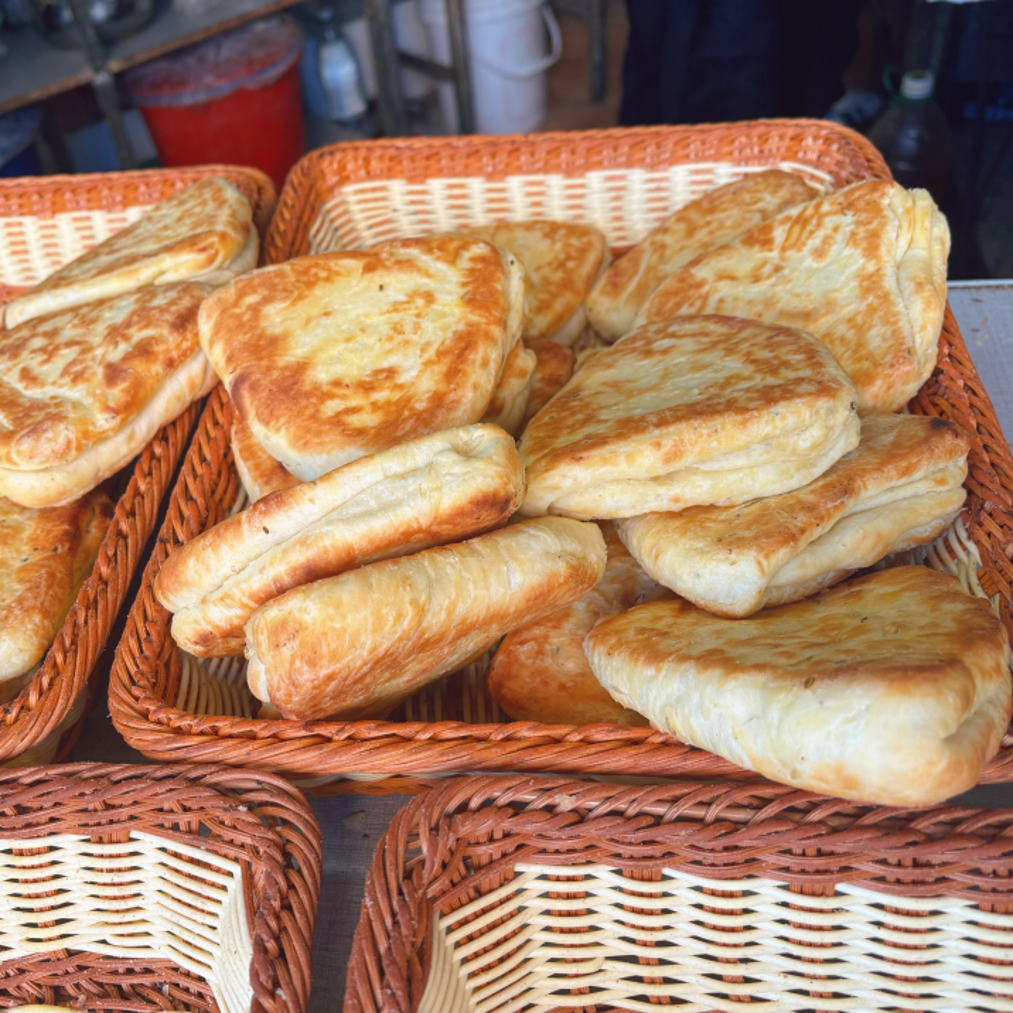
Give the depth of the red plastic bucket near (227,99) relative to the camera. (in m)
2.039 m
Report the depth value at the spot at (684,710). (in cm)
65.6 cm
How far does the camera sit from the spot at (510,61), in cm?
231.4 cm
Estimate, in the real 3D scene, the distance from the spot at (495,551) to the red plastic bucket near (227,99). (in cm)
155.7 cm
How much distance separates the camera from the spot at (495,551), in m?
0.719 m
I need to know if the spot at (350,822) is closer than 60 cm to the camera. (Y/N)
N
